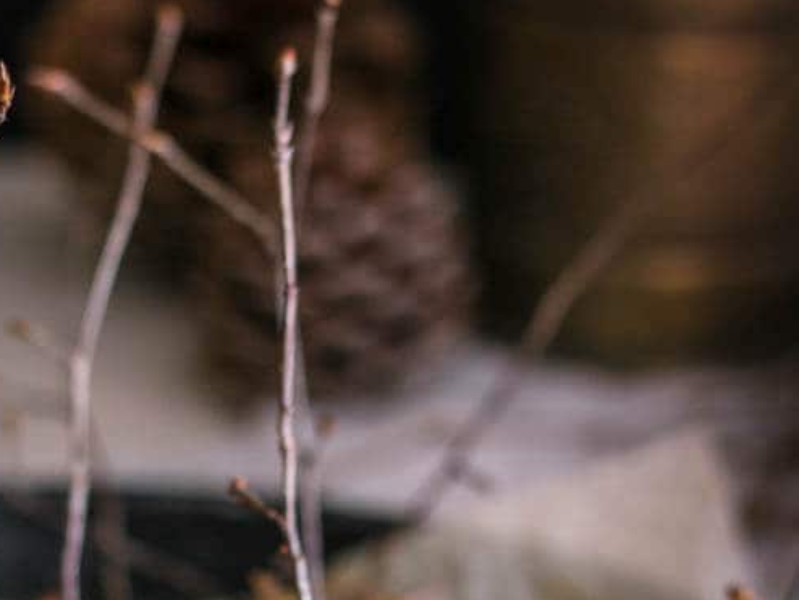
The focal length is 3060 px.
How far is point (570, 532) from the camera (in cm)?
64.4
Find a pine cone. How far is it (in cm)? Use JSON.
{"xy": [343, 269], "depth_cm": 74.9}
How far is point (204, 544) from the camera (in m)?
0.648
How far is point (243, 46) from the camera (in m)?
0.792
